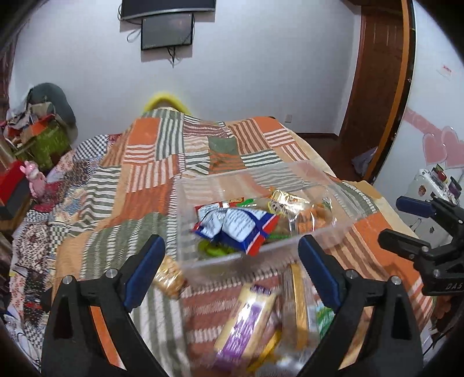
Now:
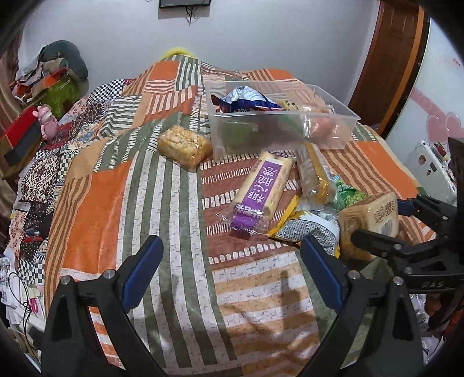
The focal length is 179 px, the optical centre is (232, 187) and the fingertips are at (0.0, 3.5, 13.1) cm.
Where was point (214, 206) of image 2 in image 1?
[198, 341]
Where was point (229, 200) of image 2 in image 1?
[211, 338]
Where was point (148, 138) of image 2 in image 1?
[127, 247]
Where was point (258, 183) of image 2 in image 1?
[237, 332]
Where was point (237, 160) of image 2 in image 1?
[219, 289]
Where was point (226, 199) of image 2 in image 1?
[209, 336]
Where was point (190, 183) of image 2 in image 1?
[173, 314]
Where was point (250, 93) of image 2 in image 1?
[235, 224]
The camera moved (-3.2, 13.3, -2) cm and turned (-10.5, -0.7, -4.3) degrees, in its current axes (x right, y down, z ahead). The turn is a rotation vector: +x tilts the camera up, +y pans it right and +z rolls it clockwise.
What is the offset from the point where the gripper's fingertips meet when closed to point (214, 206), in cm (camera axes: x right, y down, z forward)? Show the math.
Same point in image 1: (198, 341)
Lens distortion: too large to triangulate
Depth ≈ 21.0 cm
Right of the camera = (x − centre x) × depth ÷ focal length = (214 − 232) × 21.0 ÷ 179 = -2.1 cm
Down from the camera = (y − centre y) × depth ÷ focal length = (206 − 187) × 21.0 ÷ 179 = 2.2 cm
Offset = (right, down, depth) − fingertips = (-2.1, 2.2, 21.0) − (0.0, 3.5, 13.1) = (-2.1, -1.3, 7.9) cm
Between the fingers? no
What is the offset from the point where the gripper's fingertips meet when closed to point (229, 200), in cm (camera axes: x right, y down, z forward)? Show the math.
Same point in image 1: (211, 338)
Lens distortion: too large to triangulate
Depth ≈ 21.0 cm
Right of the camera = (x − centre x) × depth ÷ focal length = (229 − 232) × 21.0 ÷ 179 = -0.4 cm
Down from the camera = (y − centre y) × depth ÷ focal length = (200 − 187) × 21.0 ÷ 179 = 1.5 cm
Offset = (right, down, depth) − fingertips = (-0.4, 1.5, 21.0) − (0.0, 3.5, 13.1) = (-0.4, -2.0, 7.9) cm
Between the fingers? no
